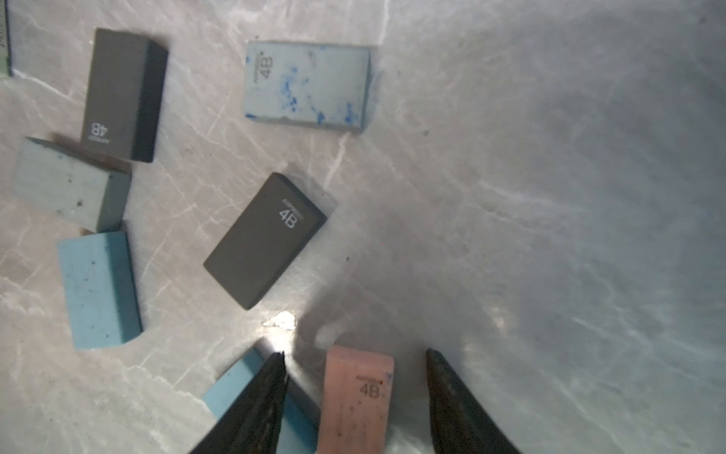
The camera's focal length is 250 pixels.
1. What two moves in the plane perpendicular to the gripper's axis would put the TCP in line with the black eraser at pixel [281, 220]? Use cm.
Aligning the claw with the black eraser at pixel [281, 220] in the gripper's frame takes 2.8 cm to the left and 4.7 cm up.
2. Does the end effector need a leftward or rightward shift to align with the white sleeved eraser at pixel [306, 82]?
Looks like left.
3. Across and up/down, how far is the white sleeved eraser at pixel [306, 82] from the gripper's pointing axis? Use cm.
It's 1.8 cm to the left and 8.9 cm up in the gripper's frame.
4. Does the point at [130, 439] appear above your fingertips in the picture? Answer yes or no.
No.
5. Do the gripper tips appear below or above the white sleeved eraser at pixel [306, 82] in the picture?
In the picture, the gripper tips are below the white sleeved eraser at pixel [306, 82].
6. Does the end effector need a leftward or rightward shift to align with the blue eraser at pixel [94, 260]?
From what I can see, left.
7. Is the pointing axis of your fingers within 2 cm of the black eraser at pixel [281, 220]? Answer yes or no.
No.
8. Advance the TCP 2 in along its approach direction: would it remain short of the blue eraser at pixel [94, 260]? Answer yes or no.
No.
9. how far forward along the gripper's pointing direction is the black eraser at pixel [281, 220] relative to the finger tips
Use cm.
I'd say 2.1 cm.
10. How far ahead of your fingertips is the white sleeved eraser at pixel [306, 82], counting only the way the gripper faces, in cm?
Approx. 3.7 cm.
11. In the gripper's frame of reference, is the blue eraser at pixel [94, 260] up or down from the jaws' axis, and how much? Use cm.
The TCP, moving up or down in gripper coordinates to center on the blue eraser at pixel [94, 260], needs to go 2.7 cm up.
